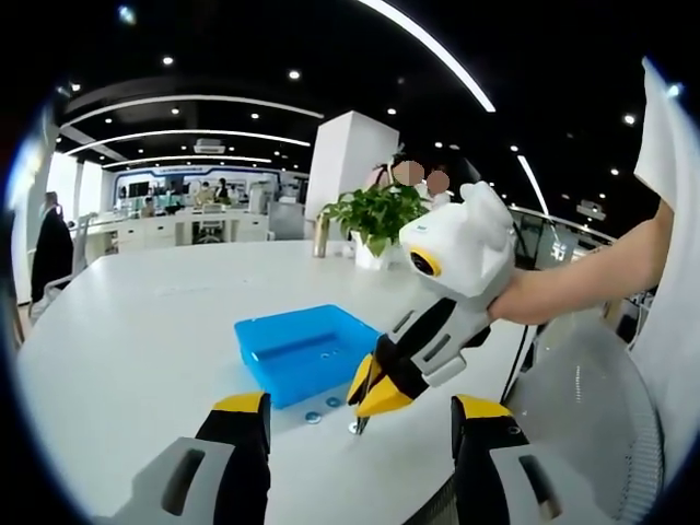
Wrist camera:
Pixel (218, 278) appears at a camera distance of 545 millimeters.
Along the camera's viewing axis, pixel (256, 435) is 67 millimeters out.
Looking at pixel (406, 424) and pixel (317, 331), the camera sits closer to pixel (406, 424).
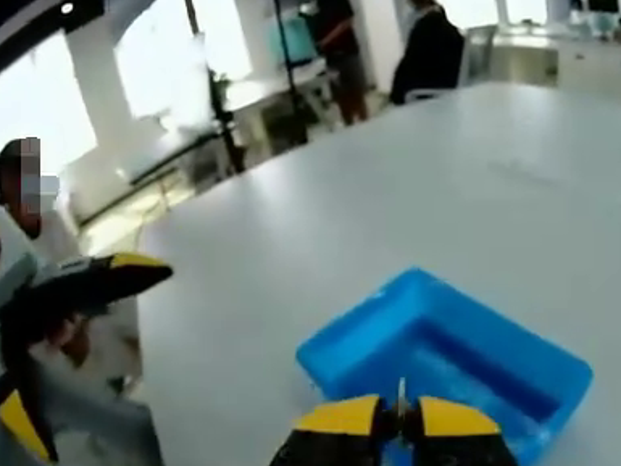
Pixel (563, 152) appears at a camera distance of 465 millimeters.
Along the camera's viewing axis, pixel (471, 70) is 1422 millimeters out.
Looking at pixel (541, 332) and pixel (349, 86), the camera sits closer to pixel (541, 332).
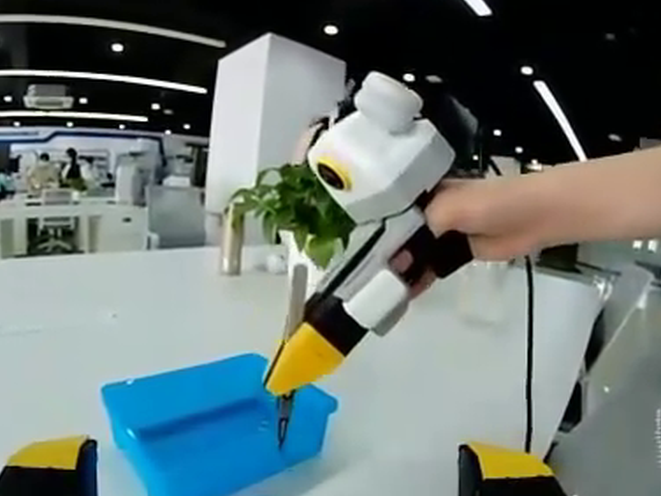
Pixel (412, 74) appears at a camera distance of 3636 millimeters.
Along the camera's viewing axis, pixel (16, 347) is 355 millimeters out.
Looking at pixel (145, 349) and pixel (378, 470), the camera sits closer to pixel (378, 470).
